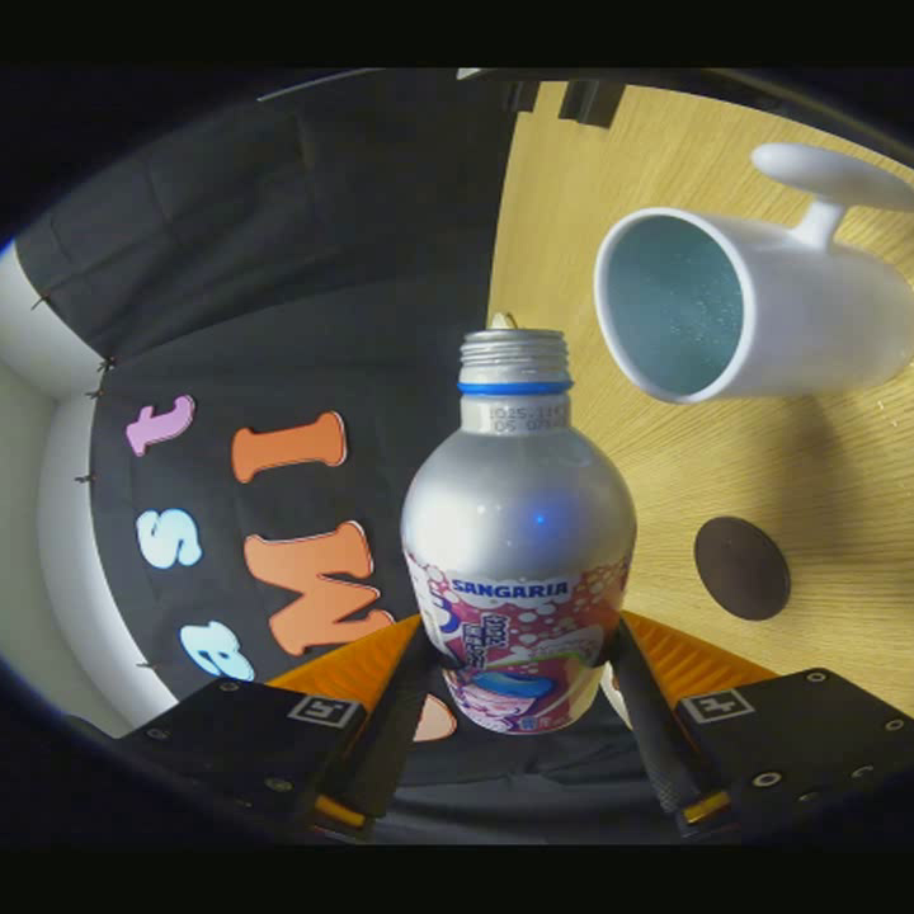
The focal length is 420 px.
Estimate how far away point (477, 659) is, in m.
0.105
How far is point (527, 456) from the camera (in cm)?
9.5
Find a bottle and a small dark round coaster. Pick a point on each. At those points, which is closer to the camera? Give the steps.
Bottle: pixel (517, 512), depth ≈ 9.0 cm
Small dark round coaster: pixel (743, 569), depth ≈ 20.3 cm
Compare the depths: 9.0 < 20.3
Answer: bottle
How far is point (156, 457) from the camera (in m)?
0.631
